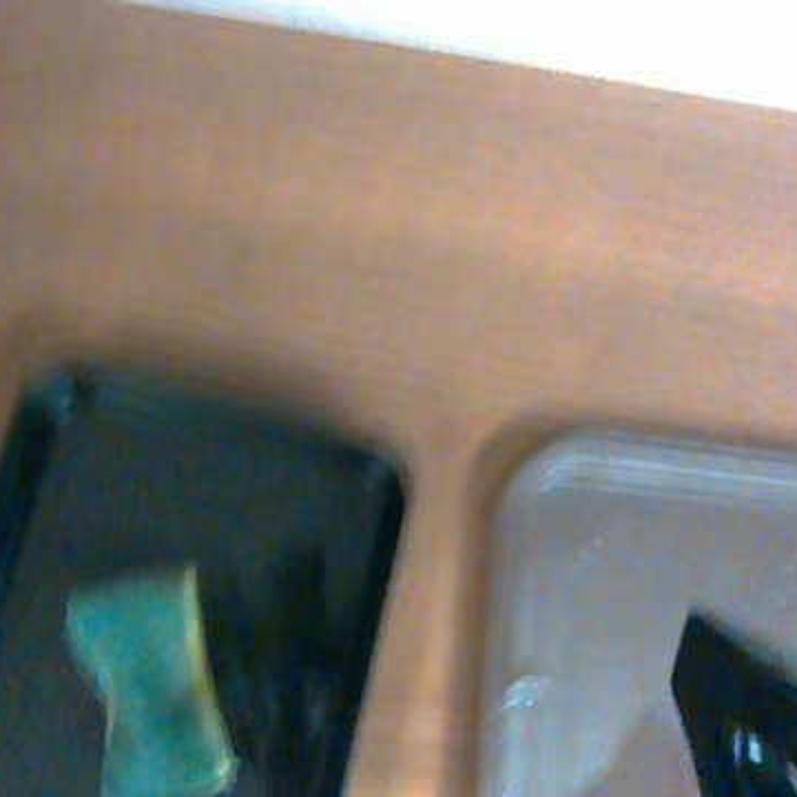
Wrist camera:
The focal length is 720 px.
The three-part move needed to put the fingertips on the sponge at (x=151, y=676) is 86 mm left, 203 mm down and 184 mm forward.
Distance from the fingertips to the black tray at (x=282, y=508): 294 mm.
